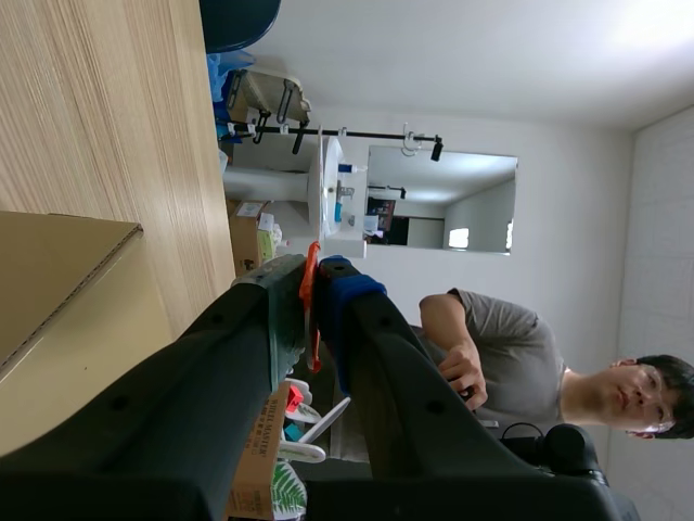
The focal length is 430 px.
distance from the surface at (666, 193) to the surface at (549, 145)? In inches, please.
26.0 inches.
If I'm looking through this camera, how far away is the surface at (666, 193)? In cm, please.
222.7 centimeters.
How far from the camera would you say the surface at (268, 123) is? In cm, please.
227.5 centimeters.
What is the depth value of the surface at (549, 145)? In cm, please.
251.1 centimeters.
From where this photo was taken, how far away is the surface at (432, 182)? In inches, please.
108.5 inches.
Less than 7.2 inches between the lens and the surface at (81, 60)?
No.
